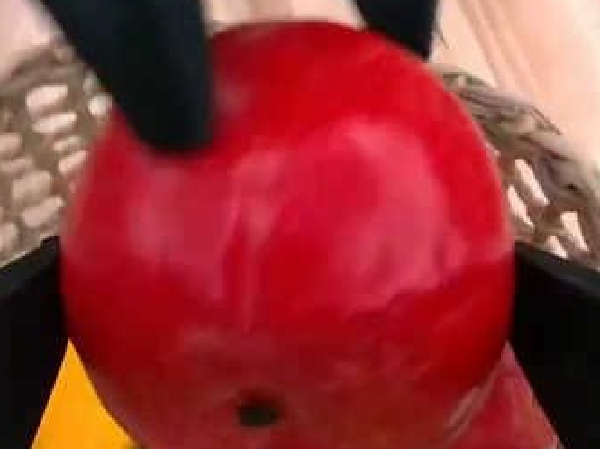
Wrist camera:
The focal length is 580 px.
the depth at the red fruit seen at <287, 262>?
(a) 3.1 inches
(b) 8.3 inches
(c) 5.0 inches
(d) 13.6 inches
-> a
